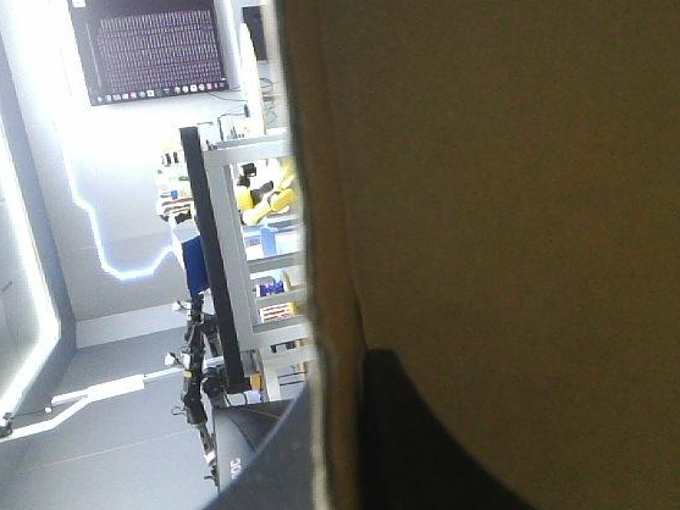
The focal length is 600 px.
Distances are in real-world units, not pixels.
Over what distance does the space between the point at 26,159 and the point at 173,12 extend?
1.642 metres

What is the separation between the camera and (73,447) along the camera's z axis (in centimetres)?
423.7

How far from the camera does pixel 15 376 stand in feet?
15.146

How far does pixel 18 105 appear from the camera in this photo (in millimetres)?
4750

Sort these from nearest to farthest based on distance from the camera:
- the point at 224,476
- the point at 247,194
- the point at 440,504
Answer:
1. the point at 440,504
2. the point at 224,476
3. the point at 247,194

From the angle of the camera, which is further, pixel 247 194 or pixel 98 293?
pixel 98 293

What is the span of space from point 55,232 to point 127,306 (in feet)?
2.838

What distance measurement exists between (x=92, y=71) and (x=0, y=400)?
2.561 metres

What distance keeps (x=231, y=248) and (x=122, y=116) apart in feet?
12.121

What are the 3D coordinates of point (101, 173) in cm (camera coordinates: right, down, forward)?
(-196.0, -67.3, 502.9)

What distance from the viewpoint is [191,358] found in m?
2.062

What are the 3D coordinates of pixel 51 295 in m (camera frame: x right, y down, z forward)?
(-2.343, 0.331, 5.017)

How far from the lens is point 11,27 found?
4590 millimetres

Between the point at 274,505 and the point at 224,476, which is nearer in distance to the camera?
the point at 274,505

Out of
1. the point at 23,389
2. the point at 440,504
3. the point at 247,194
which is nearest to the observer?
the point at 440,504

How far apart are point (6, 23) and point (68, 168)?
1.148 m

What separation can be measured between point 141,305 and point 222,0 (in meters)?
2.695

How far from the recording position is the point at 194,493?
3813mm

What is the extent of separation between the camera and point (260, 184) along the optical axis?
367.2 centimetres

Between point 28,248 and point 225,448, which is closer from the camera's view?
point 225,448

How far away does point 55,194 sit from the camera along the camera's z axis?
16.383ft

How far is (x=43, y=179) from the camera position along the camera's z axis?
4.943 m

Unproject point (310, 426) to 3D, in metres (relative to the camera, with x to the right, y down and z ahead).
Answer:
(-0.004, 0.025, 0.088)
